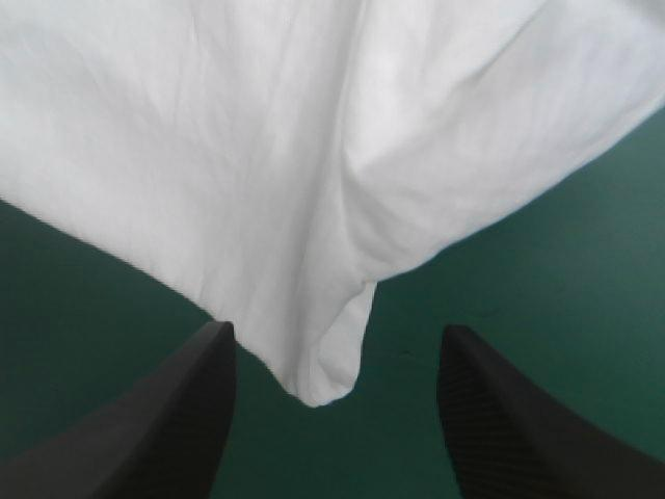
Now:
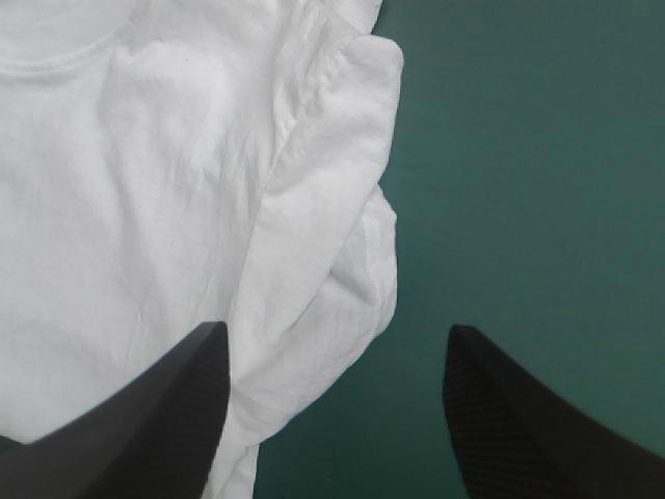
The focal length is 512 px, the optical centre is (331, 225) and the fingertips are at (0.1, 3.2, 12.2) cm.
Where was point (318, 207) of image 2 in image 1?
out of view
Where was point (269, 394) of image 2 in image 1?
[417, 200]
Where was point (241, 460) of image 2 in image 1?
[354, 297]
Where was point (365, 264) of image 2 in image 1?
out of view
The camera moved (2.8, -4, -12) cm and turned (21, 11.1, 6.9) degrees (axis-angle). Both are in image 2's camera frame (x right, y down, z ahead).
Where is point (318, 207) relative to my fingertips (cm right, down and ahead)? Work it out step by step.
Match in image 1: out of view, so can't triangulate
Estimated depth ~ 25.2 cm
Right of the camera = (x - centre x) * depth / focal length = (318 - 331) * 25.2 / 512 = -0.6 cm
Down from the camera = (y - centre y) * depth / focal length = (207 - 225) * 25.2 / 512 = -0.9 cm
From the fingertips = (right, down, depth) - fingertips = (-0.6, -0.9, 25.2) - (0.1, 3.2, 12.2) = (-0.7, -4.1, 13.0) cm
Is that point where the fingertips would close? no
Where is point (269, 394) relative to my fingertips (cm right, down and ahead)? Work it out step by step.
Match in image 1: (417, 200)
Lens distortion: small
Corrected for the turn = (417, 200) rotated by (-21, -11.1, -6.9) degrees = (326, 388)
Shift in x = 326 - 269 = 57 px
Pixels from centre = 326 - 331 = -5 px
Depth = (focal length * move right - pixels from centre * move ahead) / shift = (512 * 2.8 - (-5) * (-12)) / 57 = (1433.6 - 60) / 57 = 1373.6 / 57 = 24.1 cm
Right of the camera = (x - centre x) * depth / focal length = (269 - 331) * 24.1 / 512 = -2.9 cm
Down from the camera = (y - centre y) * depth / focal length = (394 - 225) * 24.1 / 512 = 8.0 cm
From the fingertips = (right, down, depth) - fingertips = (-2.9, 8.0, 24.1) - (0.1, 3.2, 12.2) = (-3.0, 4.8, 11.9) cm
Is that point where the fingertips would close? no
